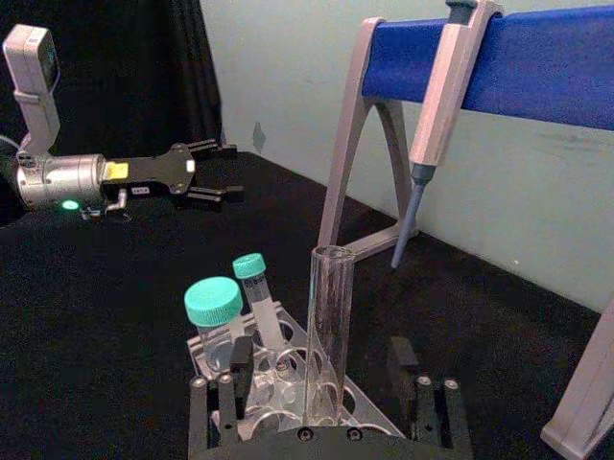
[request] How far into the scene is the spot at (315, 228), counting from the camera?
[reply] 22.4 inches
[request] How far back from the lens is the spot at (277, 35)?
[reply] 27.5 inches
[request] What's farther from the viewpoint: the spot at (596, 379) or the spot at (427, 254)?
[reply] The spot at (427, 254)
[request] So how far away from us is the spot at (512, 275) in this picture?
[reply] 17.0 inches
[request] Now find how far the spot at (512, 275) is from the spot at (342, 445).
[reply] 15.9 inches
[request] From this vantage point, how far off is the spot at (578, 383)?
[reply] 9.5 inches
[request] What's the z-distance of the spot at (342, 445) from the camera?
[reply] 3.8 inches
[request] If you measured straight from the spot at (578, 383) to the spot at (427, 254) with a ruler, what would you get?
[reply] 10.1 inches
